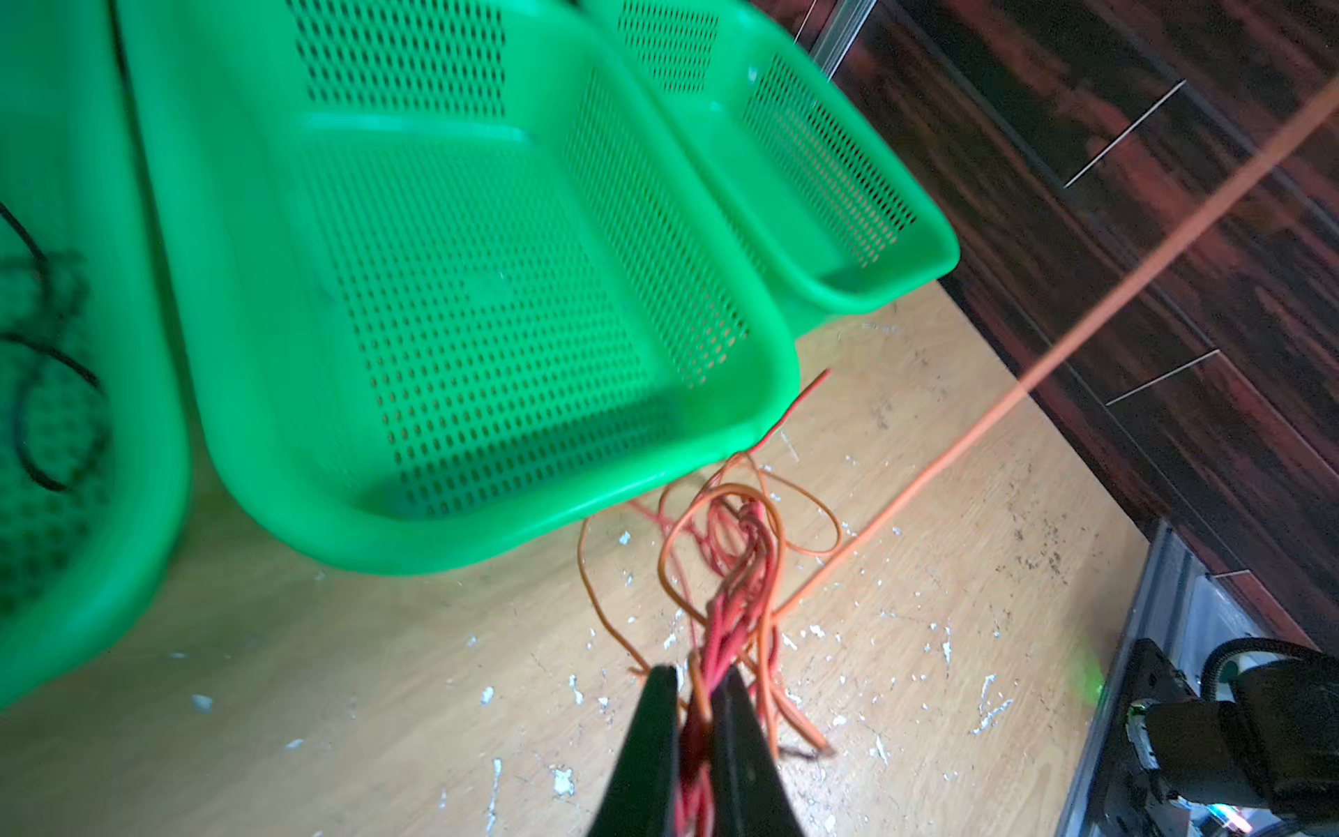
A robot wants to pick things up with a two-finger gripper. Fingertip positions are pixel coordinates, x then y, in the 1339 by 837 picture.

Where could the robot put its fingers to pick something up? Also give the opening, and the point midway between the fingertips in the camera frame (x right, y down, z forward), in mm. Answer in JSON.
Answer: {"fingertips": [[779, 767], [829, 716]], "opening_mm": 45, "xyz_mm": [68, 174, 279]}

